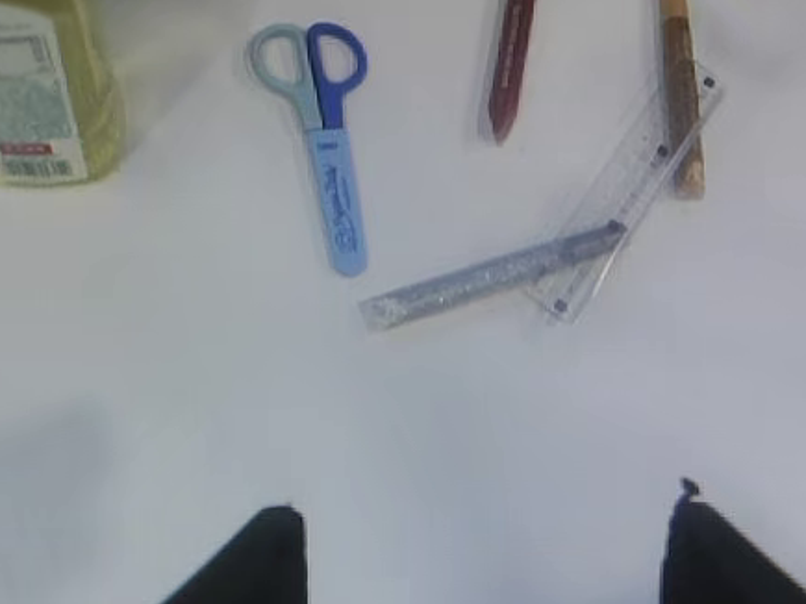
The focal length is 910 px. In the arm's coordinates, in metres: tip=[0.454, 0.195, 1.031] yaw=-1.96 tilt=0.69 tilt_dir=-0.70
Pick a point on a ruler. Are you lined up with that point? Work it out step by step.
Ruler: at (562, 271)
Going straight down, the gripper lands at: (314, 585)
Gap right in the image ≈ 0.107 m
Gap up in the image ≈ 0.143 m
Image right, in the arm's axes = (cos(yaw), sin(yaw)) = (cos(-1.96), sin(-1.96)) = (-0.379, -0.925)
Image up, in the arm's axes = (-sin(yaw), cos(yaw)) = (0.925, -0.379)
Move = gap right × image right + gap up × image up = 0.107 × (-0.379, -0.925) + 0.143 × (0.925, -0.379) = (0.092, -0.153) m
Goal = tip + move = (0.454, 0.195) + (0.092, -0.153) = (0.546, 0.042) m
Length of the move = √(0.092² + (-0.153)²) = 0.179 m
Lined up (within 0.02 m)? 0.179 ≥ 0.02, so no
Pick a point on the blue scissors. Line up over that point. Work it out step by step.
Blue scissors: at (317, 99)
Going straight down, the gripper lands at: (314, 585)
Gap right in the image ≈ -0.012 m
Gap up in the image ≈ 0.216 m
Image right, in the arm's axes = (cos(yaw), sin(yaw)) = (cos(-1.96), sin(-1.96)) = (-0.379, -0.925)
Image up, in the arm's axes = (-sin(yaw), cos(yaw)) = (0.925, -0.379)
Move = gap right × image right + gap up × image up = -0.012 × (-0.379, -0.925) + 0.216 × (0.925, -0.379) = (0.204, -0.071) m
Goal = tip + move = (0.454, 0.195) + (0.204, -0.071) = (0.658, 0.124) m
Length of the move = √(0.204² + (-0.071)²) = 0.216 m
Already lined up (within 0.02 m)? 0.216 ≥ 0.02, so no
